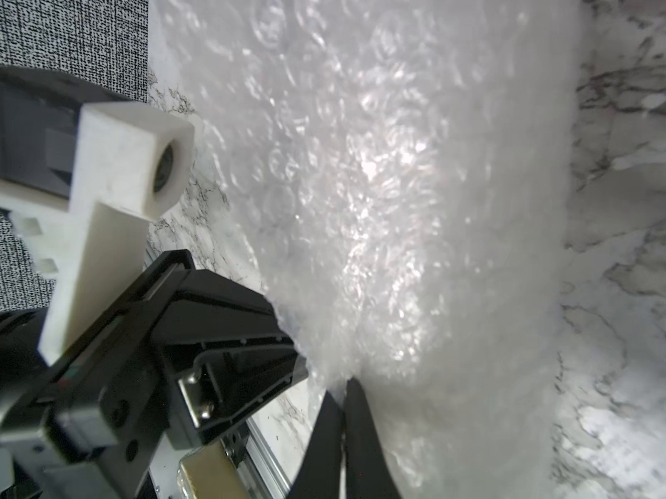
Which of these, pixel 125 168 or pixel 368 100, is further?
pixel 125 168

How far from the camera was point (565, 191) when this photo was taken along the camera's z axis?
0.10 meters

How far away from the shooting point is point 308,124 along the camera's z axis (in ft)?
0.22

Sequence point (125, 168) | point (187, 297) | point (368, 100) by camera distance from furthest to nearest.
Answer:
point (187, 297) → point (125, 168) → point (368, 100)

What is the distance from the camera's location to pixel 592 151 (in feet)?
0.29

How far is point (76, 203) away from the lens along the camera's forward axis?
85 millimetres

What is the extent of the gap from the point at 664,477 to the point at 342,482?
0.11 m

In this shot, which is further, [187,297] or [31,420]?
[187,297]

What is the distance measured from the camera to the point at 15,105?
7.6 centimetres

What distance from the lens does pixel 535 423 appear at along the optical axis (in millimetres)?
109

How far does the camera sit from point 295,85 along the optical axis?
6.6 centimetres

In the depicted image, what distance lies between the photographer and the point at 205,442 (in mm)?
129

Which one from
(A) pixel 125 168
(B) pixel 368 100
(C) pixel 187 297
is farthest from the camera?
(C) pixel 187 297

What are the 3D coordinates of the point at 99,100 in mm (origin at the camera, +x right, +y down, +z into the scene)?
(-67, -40, 81)

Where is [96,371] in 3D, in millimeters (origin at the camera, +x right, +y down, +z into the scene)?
(-75, 36, 93)

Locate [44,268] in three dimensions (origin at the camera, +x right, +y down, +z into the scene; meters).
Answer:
(-0.092, 0.005, 0.093)

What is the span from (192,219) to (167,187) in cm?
27.2

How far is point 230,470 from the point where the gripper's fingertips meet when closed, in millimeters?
302

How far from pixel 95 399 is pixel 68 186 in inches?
2.35

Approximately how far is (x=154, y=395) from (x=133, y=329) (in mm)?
28

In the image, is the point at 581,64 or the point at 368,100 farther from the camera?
the point at 581,64

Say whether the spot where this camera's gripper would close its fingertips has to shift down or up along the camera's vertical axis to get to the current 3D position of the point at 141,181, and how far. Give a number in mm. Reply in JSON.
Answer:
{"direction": "up", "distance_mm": 67}

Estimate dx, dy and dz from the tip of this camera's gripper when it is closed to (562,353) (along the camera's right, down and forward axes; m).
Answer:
(0.082, -0.012, 0.006)

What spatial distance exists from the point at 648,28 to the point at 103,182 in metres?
0.17

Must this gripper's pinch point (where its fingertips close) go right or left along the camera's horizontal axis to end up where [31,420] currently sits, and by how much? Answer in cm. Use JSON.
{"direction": "left", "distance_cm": 9.0}

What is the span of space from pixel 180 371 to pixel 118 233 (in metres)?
0.05

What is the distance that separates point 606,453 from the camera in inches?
3.85
